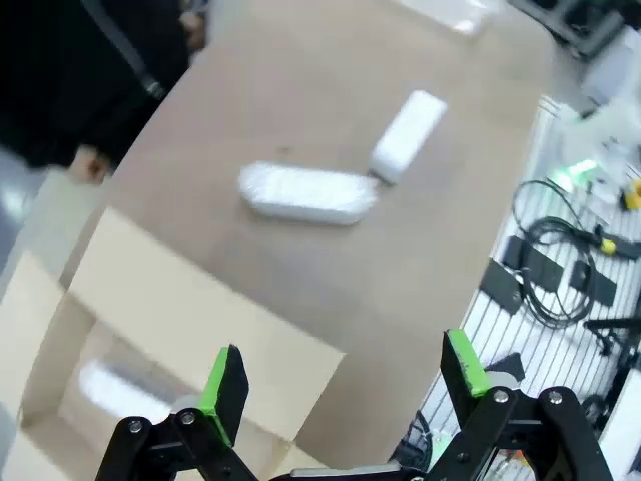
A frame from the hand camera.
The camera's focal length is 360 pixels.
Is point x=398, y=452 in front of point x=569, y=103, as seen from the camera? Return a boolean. true
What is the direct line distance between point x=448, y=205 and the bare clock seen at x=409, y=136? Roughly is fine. 13 cm
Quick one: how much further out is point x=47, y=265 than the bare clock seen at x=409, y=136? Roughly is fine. 88 cm
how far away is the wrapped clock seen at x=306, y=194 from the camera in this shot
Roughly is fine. 45 cm
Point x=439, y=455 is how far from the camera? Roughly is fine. 58 cm
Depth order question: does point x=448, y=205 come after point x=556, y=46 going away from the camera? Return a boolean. false
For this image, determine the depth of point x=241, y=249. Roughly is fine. 52 cm
